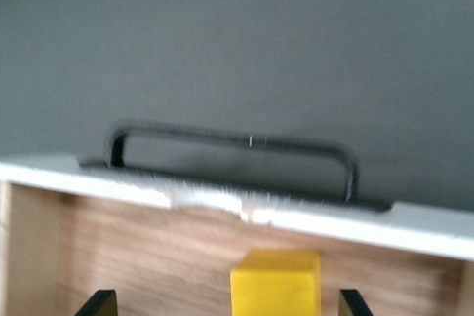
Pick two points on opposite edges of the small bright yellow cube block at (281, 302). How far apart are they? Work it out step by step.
Physical span: about 5.0 cm
Edge pixels: (232, 302), (320, 302)
Apparent span = 320 - 232 = 88 px
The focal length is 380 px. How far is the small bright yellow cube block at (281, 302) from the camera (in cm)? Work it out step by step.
Distance = focal length * physical span / apparent span = 380 * 5.0 / 88 = 21.6 cm
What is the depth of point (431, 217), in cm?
21.4
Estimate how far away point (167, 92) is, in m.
0.388
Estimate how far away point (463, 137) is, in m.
0.328
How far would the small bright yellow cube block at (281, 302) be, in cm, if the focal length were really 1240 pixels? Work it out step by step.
Distance = focal length * physical span / apparent span = 1240 * 5.0 / 88 = 70.5 cm
